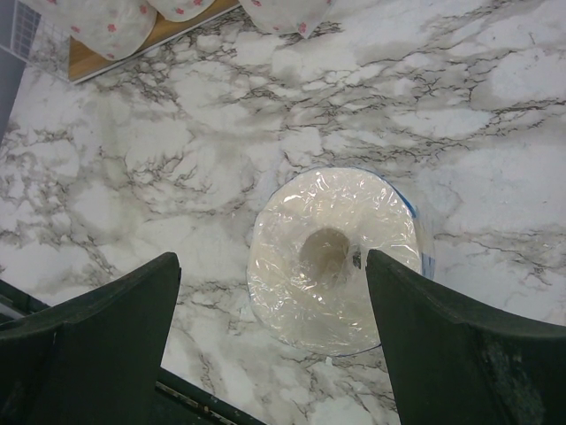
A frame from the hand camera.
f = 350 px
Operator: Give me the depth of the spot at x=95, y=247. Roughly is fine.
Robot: 0.44 meters
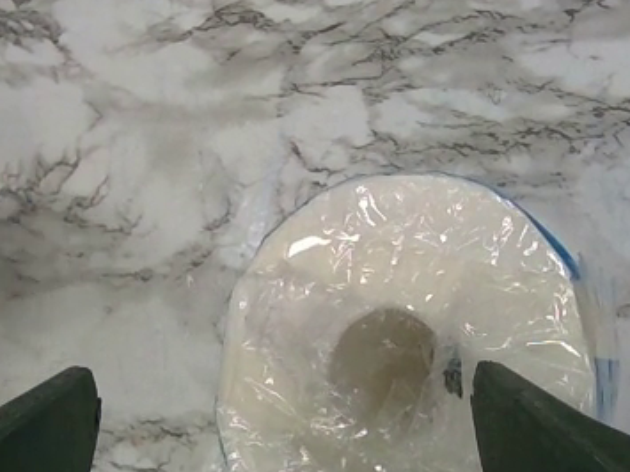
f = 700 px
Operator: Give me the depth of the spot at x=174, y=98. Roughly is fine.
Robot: 0.36 meters
